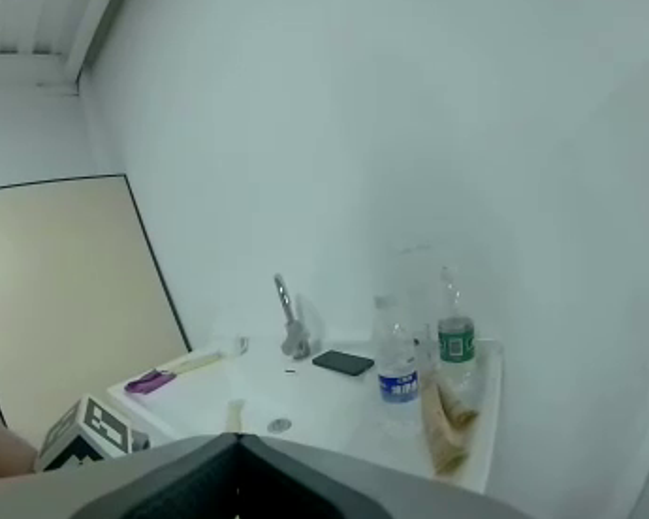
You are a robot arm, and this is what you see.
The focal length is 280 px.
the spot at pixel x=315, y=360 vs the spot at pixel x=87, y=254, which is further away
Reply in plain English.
The spot at pixel x=87, y=254 is farther.
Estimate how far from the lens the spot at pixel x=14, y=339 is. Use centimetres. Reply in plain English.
About 69.0 cm.
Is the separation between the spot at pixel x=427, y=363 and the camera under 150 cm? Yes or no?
yes
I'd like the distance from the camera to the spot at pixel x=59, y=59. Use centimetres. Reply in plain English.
Looks like 131.8 cm.
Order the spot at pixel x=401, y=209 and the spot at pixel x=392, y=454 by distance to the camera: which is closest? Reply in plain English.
The spot at pixel x=392, y=454 sits closer.
